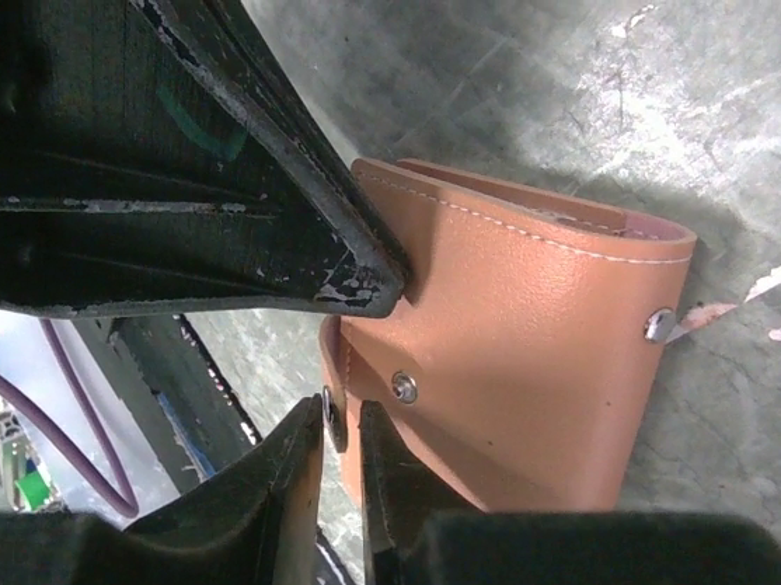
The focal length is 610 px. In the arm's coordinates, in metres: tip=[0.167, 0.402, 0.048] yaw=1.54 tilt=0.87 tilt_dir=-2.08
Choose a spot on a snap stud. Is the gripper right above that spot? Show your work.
Snap stud: at (403, 387)
Spot straight below the gripper: (382, 386)
Offset right in the image ~ 0.007 m
Offset up in the image ~ 0.003 m
Image right, in the arm's axes = (cos(yaw), sin(yaw)) = (cos(1.54), sin(1.54)) = (0.031, 1.000)
Image up, in the arm's axes = (-sin(yaw), cos(yaw)) = (-1.000, 0.031)
Move = offset right * image right + offset up * image up = 0.007 * (0.031, 1.000) + 0.003 * (-1.000, 0.031) = (-0.003, 0.007) m
New position = tip + move = (0.167, 0.402) + (-0.003, 0.007) = (0.164, 0.409) m
Length of the move = sqrt((-0.003)**2 + 0.007**2) = 0.008 m
Lined up (within 0.02 m)? 0.008 < 0.02, so yes
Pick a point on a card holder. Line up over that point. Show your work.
Card holder: at (515, 366)
Spot straight below the gripper: (382, 386)
Offset right in the image ~ 0.037 m
Offset up in the image ~ 0.022 m
Image right, in the arm's axes = (cos(yaw), sin(yaw)) = (cos(1.54), sin(1.54)) = (0.031, 1.000)
Image up, in the arm's axes = (-sin(yaw), cos(yaw)) = (-1.000, 0.031)
Move = offset right * image right + offset up * image up = 0.037 * (0.031, 1.000) + 0.022 * (-1.000, 0.031) = (-0.021, 0.038) m
New position = tip + move = (0.167, 0.402) + (-0.021, 0.038) = (0.146, 0.440) m
Length of the move = sqrt((-0.021)**2 + 0.038**2) = 0.043 m
Lined up before the move (within 0.02 m)? 0.043 >= 0.02, so no
